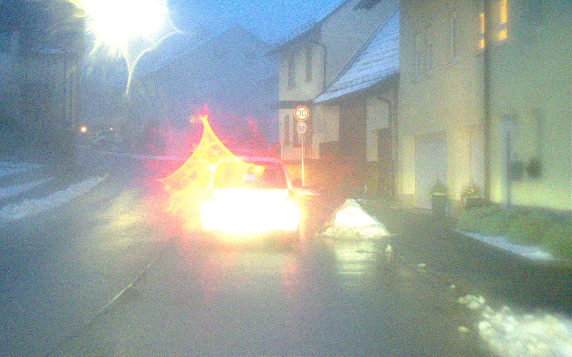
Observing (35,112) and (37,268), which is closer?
(37,268)

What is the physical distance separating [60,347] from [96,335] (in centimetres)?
48

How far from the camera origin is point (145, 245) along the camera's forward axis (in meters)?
16.0

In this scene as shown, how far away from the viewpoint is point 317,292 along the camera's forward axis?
1115 cm

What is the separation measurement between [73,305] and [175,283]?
1.86 m

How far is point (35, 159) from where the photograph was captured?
150 feet

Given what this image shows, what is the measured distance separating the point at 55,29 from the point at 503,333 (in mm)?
44688

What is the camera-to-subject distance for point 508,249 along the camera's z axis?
15062 millimetres

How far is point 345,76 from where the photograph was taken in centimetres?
4034

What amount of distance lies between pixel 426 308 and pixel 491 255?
5.28 metres

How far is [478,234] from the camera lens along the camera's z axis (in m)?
17.6

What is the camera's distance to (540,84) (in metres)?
18.7

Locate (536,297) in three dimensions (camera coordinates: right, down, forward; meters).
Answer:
(2.50, 1.21, 10.12)

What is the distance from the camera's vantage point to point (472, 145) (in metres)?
23.9

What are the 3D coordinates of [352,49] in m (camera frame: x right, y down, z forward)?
(2.70, -4.94, 40.54)

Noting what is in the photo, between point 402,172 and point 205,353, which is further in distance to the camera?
point 402,172

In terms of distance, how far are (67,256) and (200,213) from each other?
217cm

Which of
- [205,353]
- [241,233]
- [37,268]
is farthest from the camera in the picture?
[241,233]

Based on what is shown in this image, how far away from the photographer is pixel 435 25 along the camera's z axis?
2684 cm

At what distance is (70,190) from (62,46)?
20.1m

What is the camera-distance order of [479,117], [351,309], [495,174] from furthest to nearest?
[479,117]
[495,174]
[351,309]

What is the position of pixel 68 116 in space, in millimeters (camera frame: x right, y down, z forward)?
(-10446, -2816, 49326)
